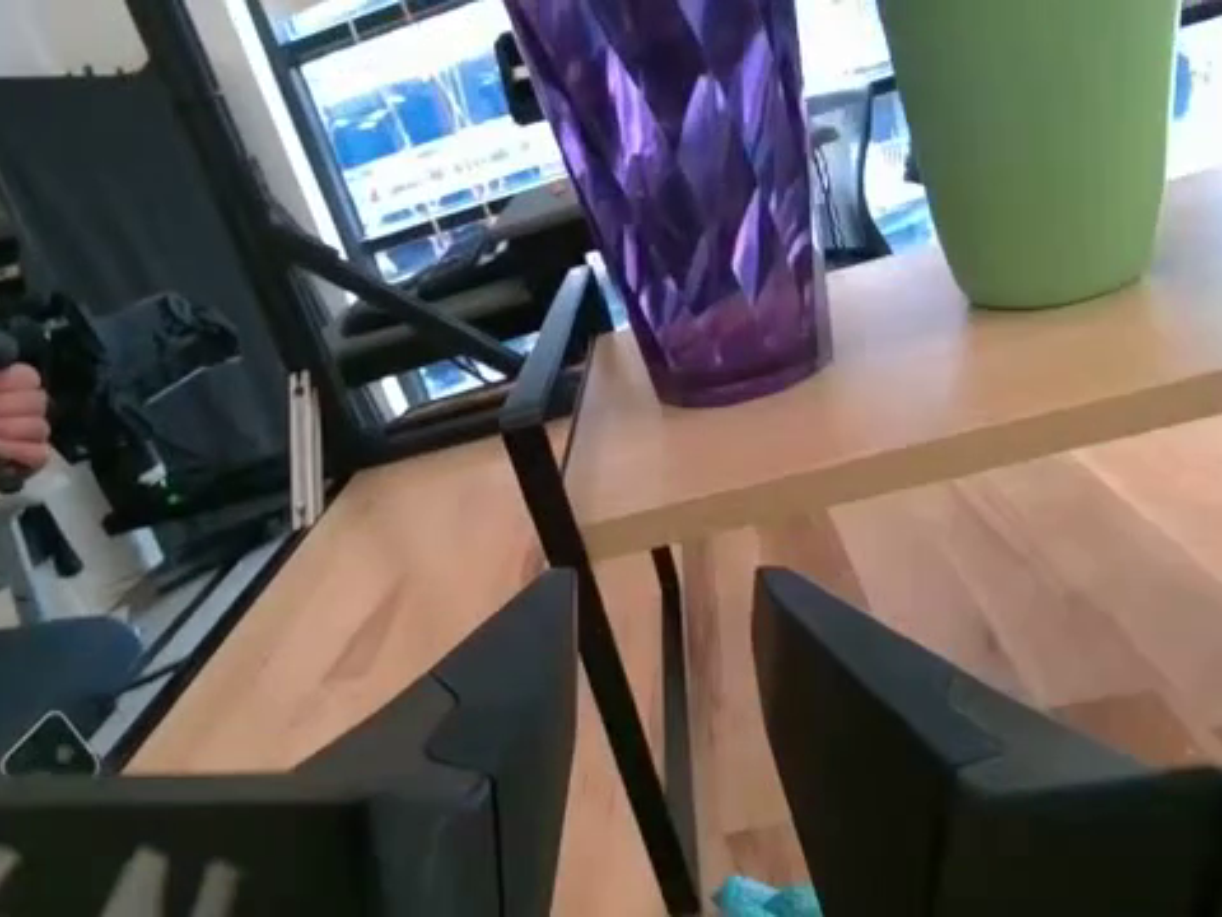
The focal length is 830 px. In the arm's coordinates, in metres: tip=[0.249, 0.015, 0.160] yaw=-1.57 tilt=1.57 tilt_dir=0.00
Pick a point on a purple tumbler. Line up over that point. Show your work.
Purple tumbler: pixel (668, 75)
Going straight down, the gripper lands: below the image
Error right in the image ≈ 0.029 m
Error up in the image ≈ 0.150 m
Image right, in the arm's axes = (cos(yaw), sin(yaw)) = (cos(-1.57), sin(-1.57)) = (0.001, -1.000)
Image up, in the arm's axes = (-sin(yaw), cos(yaw)) = (1.000, 0.001)
Move = error right × image right + error up × image up = 0.029 × (0.001, -1.000) + 0.150 × (1.000, 0.001) = (0.150, -0.029) m
New position = tip + move = (0.249, 0.015) + (0.150, -0.029) = (0.399, -0.014) m
Length of the move = √(0.150² + (-0.029)²) = 0.153 m
Lined up before the move (within 0.02 m)? 0.153 ≥ 0.02, so no
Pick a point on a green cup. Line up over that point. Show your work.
Green cup: pixel (1034, 77)
Going straight down, the gripper lands: below the image
Error right in the image ≈ 0.124 m
Error up in the image ≈ 0.149 m
Image right, in the arm's axes = (cos(yaw), sin(yaw)) = (cos(-1.57), sin(-1.57)) = (0.001, -1.000)
Image up, in the arm's axes = (-sin(yaw), cos(yaw)) = (1.000, 0.001)
Move = error right × image right + error up × image up = 0.124 × (0.001, -1.000) + 0.149 × (1.000, 0.001) = (0.149, -0.124) m
New position = tip + move = (0.249, 0.015) + (0.149, -0.124) = (0.398, -0.109) m
Length of the move = √(0.149² + (-0.124)²) = 0.194 m
Lined up before the move (within 0.02 m)? 0.194 ≥ 0.02, so no
